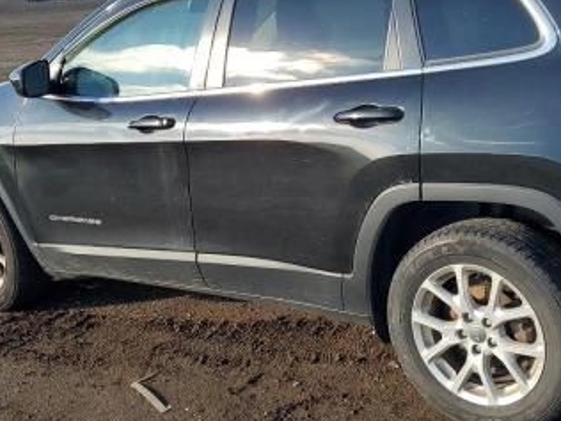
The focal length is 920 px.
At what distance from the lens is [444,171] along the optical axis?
3.37 meters

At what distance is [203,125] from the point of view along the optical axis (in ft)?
13.5

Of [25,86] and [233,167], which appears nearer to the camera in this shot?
[233,167]

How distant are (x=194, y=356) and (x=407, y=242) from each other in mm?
1354

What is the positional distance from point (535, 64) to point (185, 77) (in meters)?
1.71

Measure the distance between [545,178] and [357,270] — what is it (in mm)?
926

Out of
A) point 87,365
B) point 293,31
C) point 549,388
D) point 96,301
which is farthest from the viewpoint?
point 96,301

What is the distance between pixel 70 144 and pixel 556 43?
2.54 m

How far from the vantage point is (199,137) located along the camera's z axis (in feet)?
13.5

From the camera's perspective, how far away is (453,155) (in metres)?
3.34

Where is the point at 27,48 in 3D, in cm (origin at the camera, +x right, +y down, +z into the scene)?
(-596, -384, 2253)

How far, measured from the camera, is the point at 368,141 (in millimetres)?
3550

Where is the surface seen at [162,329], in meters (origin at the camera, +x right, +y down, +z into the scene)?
(-0.61, 0.62, 4.94)

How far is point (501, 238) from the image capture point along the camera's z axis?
3315 millimetres

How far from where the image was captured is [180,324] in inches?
196

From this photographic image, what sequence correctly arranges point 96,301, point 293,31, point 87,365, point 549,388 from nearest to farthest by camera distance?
1. point 549,388
2. point 293,31
3. point 87,365
4. point 96,301

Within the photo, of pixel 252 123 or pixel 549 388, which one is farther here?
pixel 252 123

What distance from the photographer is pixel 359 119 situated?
3567mm

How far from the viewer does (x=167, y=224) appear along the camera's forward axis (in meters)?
4.39

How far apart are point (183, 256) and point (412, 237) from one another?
1172mm

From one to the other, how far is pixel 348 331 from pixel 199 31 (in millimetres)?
1642

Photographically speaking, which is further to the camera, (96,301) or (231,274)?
(96,301)

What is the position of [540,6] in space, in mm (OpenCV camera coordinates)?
(933, -735, 3225)
